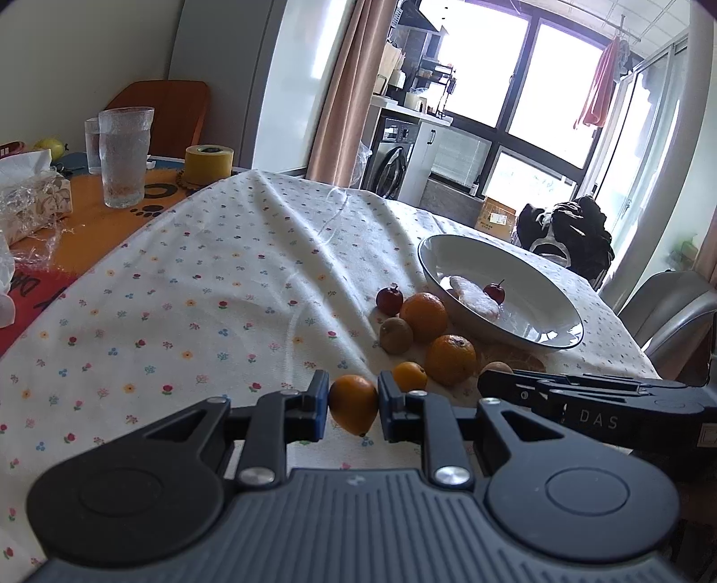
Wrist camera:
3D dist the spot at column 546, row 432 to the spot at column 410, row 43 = 315 centimeters
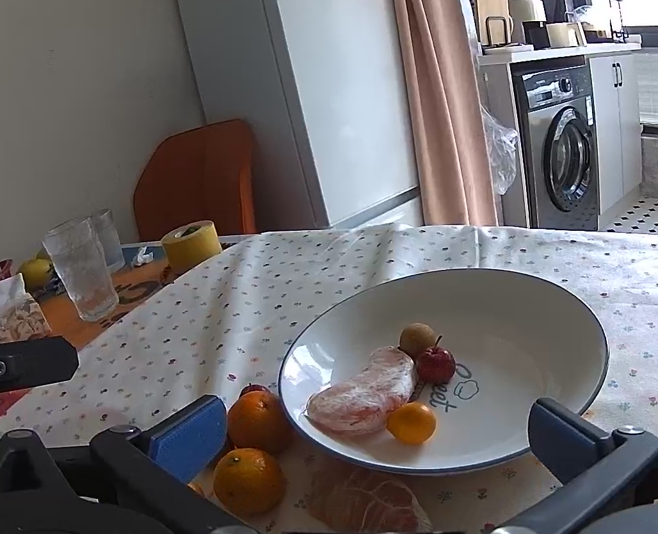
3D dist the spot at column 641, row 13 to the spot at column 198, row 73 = 236 centimeters
